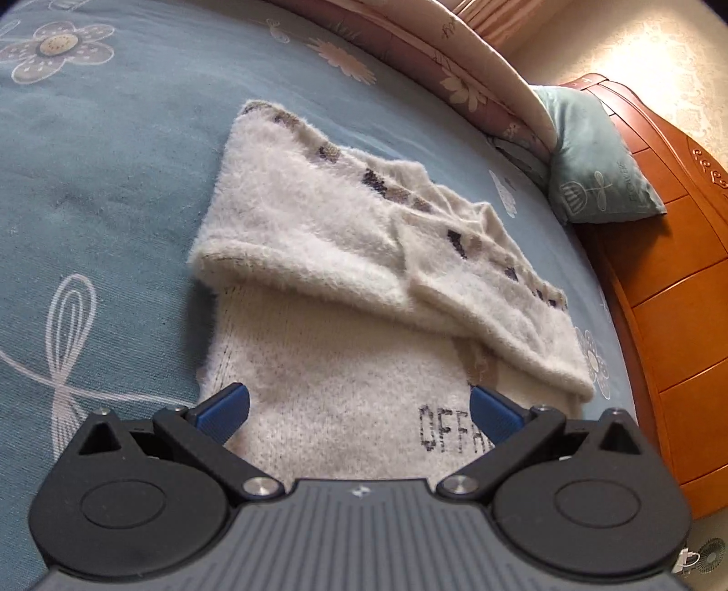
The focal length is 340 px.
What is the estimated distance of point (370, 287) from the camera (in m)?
0.226

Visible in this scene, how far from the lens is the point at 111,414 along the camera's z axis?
7.8 cm

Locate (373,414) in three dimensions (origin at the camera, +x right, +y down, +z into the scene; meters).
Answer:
(0.008, 0.065, 0.200)

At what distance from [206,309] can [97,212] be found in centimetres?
9.7

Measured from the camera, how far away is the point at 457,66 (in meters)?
0.674

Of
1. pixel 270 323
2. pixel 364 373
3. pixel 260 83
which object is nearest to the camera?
pixel 270 323

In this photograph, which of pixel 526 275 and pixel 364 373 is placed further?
pixel 526 275

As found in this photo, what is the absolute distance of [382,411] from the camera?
0.205 metres

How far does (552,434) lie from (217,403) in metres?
0.106

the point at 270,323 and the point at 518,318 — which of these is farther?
the point at 518,318

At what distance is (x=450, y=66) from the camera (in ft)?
2.201

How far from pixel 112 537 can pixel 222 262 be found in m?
0.151

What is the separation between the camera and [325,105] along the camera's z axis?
1.205 feet

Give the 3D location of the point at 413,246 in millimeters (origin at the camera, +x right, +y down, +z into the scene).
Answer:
(44, -51, 276)

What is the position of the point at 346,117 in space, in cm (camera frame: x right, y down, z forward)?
(-1.8, -24.0, 38.3)

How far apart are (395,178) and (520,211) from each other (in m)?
0.402

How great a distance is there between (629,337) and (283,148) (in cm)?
94.9

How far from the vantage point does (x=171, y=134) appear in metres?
0.212

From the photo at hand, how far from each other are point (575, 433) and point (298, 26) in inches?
29.22

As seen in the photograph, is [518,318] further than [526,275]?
No

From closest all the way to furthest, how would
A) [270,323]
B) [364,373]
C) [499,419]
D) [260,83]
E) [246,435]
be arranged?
1. [499,419]
2. [246,435]
3. [270,323]
4. [364,373]
5. [260,83]

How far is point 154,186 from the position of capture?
0.617 ft

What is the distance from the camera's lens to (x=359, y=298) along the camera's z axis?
219 mm
